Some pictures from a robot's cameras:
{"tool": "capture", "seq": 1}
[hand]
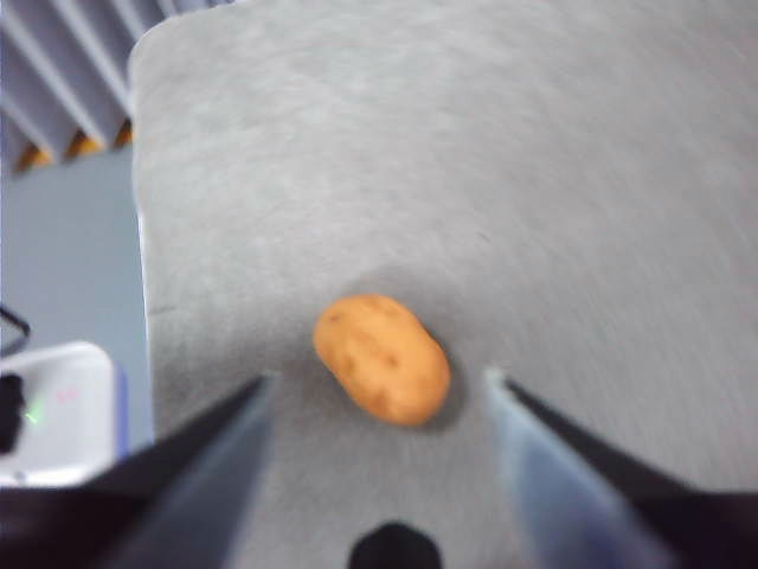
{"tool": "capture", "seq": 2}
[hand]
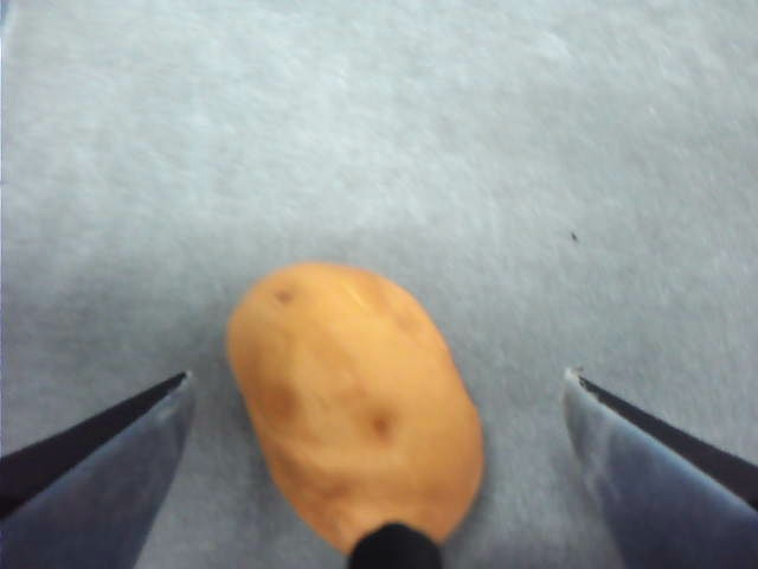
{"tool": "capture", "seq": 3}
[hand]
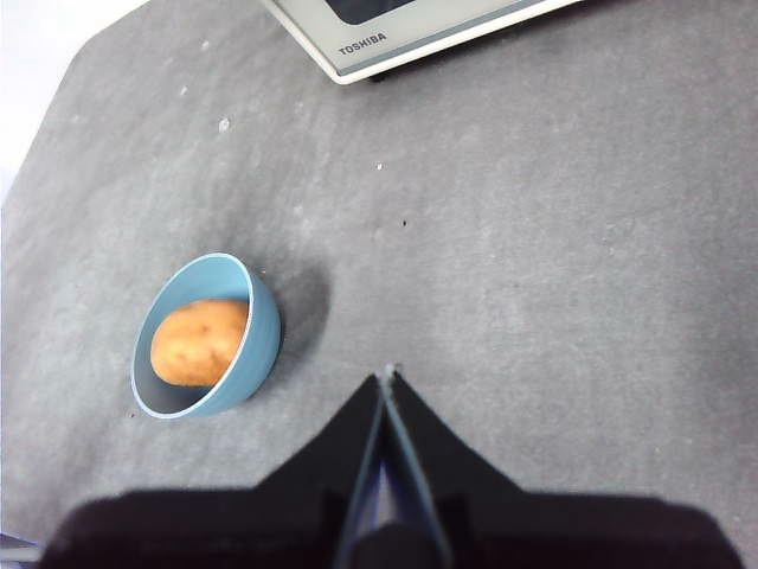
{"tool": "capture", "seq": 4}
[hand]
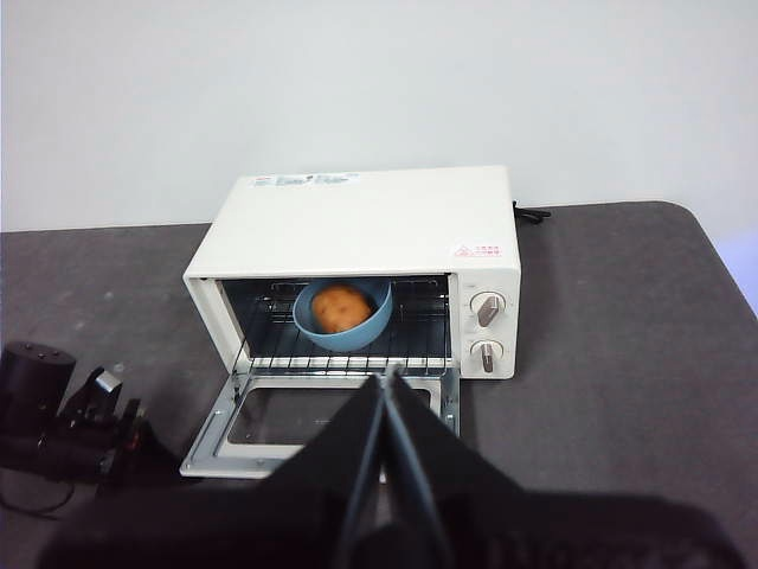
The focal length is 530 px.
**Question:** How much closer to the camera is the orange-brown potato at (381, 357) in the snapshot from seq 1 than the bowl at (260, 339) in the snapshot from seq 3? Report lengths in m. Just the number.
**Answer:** 0.055

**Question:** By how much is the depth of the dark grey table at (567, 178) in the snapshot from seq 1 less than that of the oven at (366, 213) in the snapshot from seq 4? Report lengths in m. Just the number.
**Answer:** 0.215

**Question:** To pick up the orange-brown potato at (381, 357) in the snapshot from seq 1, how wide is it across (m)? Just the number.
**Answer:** 0.059

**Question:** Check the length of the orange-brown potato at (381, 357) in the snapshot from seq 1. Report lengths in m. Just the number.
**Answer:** 0.089

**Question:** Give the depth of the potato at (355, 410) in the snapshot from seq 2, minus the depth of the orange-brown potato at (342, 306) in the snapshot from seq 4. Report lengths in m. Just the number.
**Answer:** -0.472

